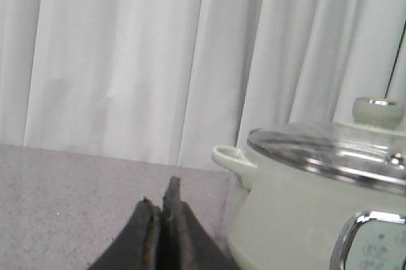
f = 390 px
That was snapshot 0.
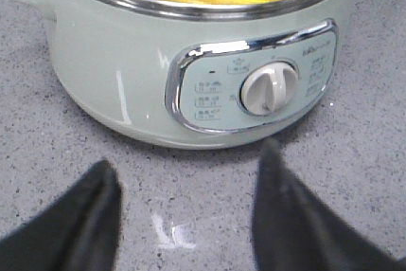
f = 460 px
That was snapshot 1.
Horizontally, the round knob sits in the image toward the right.
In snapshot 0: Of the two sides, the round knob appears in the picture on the right.
